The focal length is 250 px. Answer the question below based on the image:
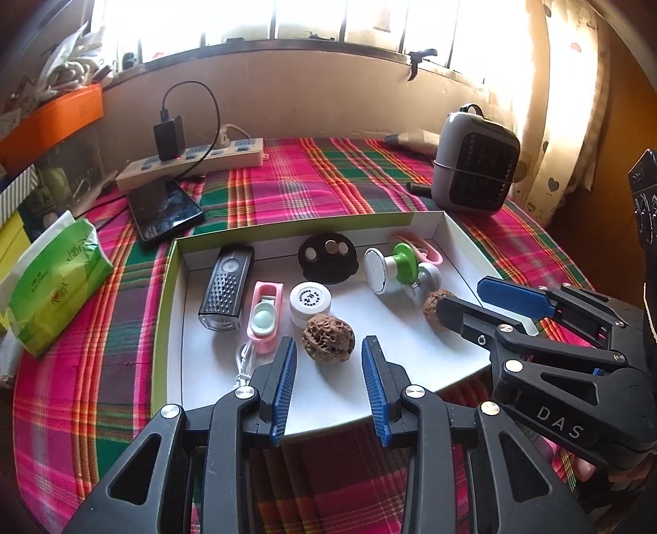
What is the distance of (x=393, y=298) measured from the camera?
0.621 ft

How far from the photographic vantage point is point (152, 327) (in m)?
0.15

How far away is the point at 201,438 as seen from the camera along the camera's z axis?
63mm

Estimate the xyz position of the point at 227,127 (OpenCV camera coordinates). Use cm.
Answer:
(-17.1, -25.8, 34.8)

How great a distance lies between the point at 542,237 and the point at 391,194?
275 mm

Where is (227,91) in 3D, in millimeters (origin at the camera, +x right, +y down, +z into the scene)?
(-197, -366, 363)

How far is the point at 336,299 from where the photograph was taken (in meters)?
0.18

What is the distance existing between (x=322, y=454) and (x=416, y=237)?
0.614ft

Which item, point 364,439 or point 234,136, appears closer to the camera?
point 364,439

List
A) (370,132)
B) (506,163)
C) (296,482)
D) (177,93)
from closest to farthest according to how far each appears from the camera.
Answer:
(296,482), (506,163), (177,93), (370,132)

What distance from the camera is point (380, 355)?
0.10 m

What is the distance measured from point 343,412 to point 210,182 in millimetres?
317

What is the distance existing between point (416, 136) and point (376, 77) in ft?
0.54

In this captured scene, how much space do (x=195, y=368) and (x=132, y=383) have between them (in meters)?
0.05

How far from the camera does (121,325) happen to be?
149 millimetres

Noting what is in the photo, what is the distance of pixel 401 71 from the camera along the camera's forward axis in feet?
1.32

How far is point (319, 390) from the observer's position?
13.8 centimetres

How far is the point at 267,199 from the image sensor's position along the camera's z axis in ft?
0.89

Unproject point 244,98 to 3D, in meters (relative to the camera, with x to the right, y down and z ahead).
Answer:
(-0.165, -0.356, 0.386)

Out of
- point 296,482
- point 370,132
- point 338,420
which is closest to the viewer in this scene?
point 296,482

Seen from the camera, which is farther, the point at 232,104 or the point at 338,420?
the point at 232,104

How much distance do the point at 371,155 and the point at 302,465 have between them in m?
0.45

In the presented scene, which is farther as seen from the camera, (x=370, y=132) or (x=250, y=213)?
(x=370, y=132)
